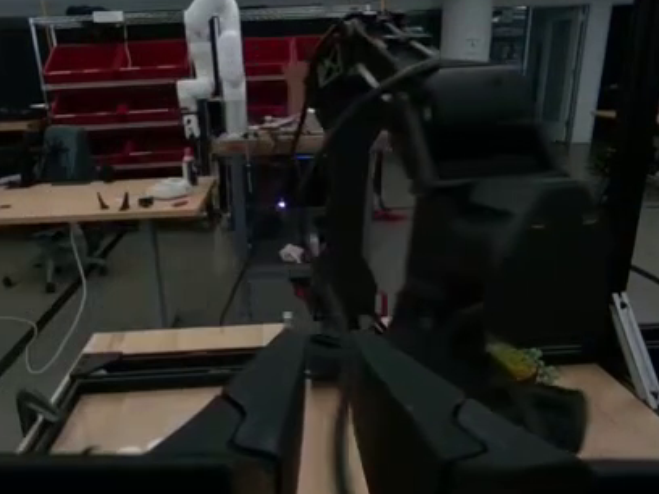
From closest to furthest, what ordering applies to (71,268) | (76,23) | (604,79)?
1. (71,268)
2. (76,23)
3. (604,79)

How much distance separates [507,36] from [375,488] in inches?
253.65

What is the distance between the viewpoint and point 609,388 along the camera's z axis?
27.87 inches

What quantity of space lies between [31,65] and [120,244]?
6.256 ft

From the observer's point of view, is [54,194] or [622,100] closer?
[622,100]

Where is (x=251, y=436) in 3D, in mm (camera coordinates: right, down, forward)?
(-10, 23, 62)

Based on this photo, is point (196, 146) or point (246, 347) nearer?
point (246, 347)

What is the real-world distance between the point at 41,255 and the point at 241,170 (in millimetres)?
2318

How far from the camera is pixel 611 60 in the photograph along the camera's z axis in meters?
5.84

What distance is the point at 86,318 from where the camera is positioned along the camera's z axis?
3.04 m

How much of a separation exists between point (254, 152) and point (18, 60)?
356.0 cm

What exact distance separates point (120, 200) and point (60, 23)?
3.33m

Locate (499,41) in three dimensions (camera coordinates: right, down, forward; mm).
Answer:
(1802, -2195, 5807)

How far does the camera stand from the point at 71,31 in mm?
4715

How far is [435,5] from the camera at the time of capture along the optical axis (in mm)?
5530

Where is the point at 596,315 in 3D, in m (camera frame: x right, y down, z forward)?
(0.123, 0.032, 0.250)

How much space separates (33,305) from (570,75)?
18.761 ft

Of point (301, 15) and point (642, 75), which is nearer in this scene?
point (642, 75)

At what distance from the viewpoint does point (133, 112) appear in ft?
15.59

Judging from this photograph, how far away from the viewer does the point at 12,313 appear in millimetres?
3075

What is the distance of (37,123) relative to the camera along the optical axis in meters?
4.51

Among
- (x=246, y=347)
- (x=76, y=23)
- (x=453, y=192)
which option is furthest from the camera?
(x=76, y=23)

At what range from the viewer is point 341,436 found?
61.1 cm
